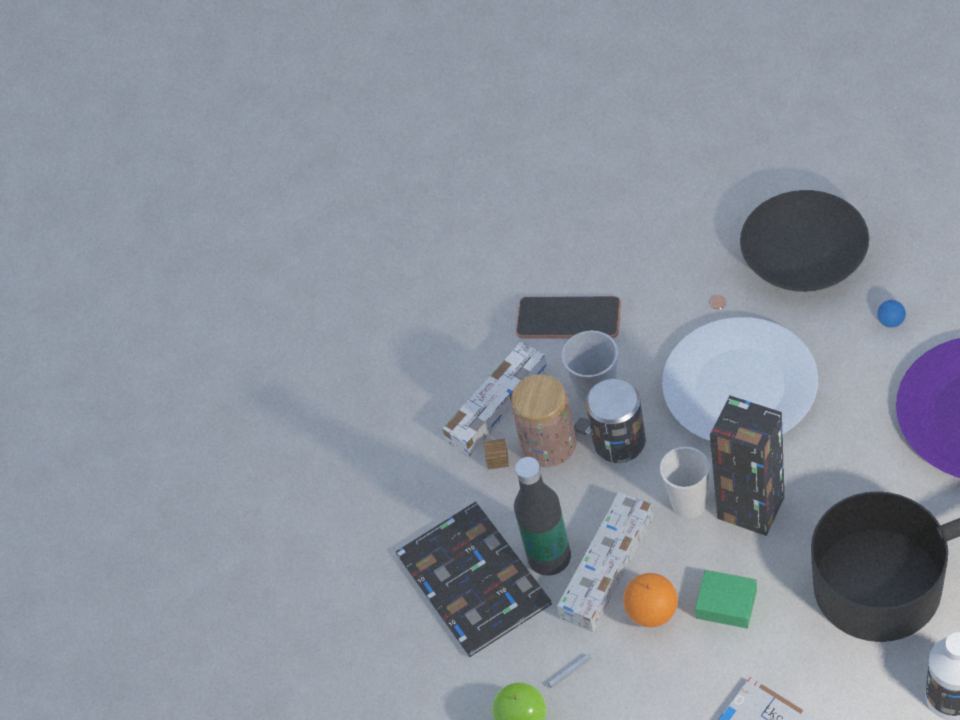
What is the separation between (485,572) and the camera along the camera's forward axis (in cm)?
248.6

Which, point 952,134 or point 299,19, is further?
point 299,19

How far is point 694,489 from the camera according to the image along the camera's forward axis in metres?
2.42

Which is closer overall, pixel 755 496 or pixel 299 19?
pixel 755 496

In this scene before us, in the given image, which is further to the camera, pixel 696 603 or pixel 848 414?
pixel 848 414

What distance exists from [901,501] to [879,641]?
0.18 metres

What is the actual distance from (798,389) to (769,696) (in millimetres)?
469

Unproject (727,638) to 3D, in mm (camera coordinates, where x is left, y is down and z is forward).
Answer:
(-321, 361, 2388)

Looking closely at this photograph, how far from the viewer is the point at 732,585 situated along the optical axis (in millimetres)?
2397

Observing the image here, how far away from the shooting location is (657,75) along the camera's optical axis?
117.02 inches

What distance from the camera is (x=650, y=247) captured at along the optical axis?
2774 mm

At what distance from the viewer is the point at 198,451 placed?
2684mm

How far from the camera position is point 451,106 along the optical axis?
3.00 metres

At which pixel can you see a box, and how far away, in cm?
(726, 599), 238.7 cm

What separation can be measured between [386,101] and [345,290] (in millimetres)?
388

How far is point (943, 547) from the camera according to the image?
7.643 ft

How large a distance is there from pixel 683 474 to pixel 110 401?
2.877 ft

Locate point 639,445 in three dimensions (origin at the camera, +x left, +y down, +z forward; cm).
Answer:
(-22.1, 11.8, 254.7)
